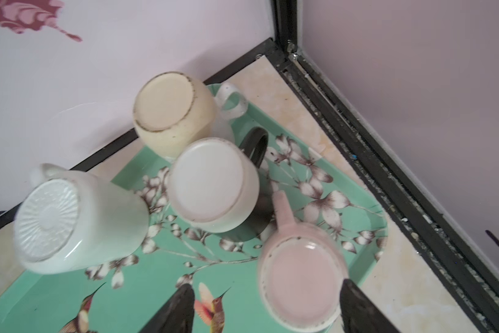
### If the image gets a direction arrow showing which way the cream mug at (174, 108) must move to reach the gripper, does it point left or right?
Right

### If the black mug at (212, 184) is nudged a bit to the left in the camera view, does the horizontal gap between it and the pink mug at (301, 279) shrink?
No

### Is the claim 'the white mug at (76, 223) is not on the right side of the photo' correct?
Yes

### Which direction, left or right, would a camera pan that heads away from the cream mug at (174, 108)?
Right

### Suppose the image were accidentally flipped left-to-right. On which side of centre would the white mug at (76, 223) then be, left or right?
Right

### After mirroring the image left-to-right, which would appear higher, the cream mug at (174, 108) or the pink mug at (301, 279)?
The cream mug

